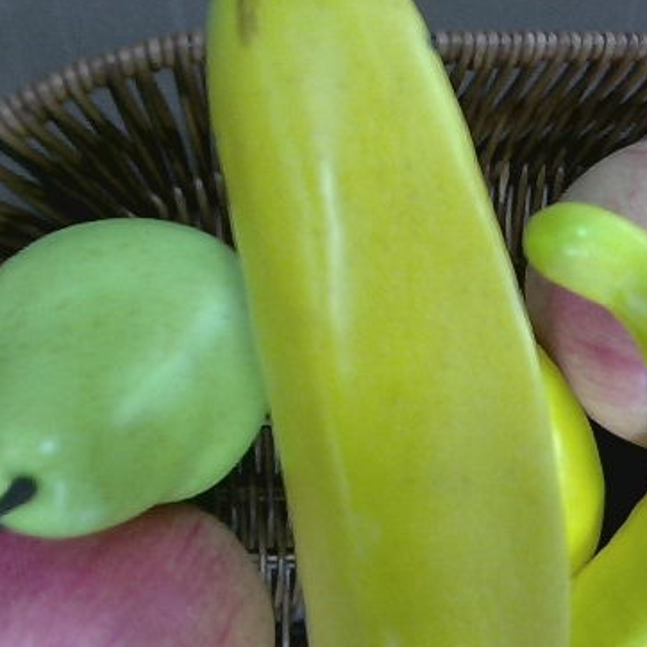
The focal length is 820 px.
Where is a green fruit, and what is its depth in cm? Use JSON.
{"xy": [54, 397], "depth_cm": 16.0}
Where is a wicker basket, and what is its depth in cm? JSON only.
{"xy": [104, 138], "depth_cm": 20.1}
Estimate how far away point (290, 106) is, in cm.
10.7
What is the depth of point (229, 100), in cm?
11.4
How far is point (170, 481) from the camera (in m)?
0.175
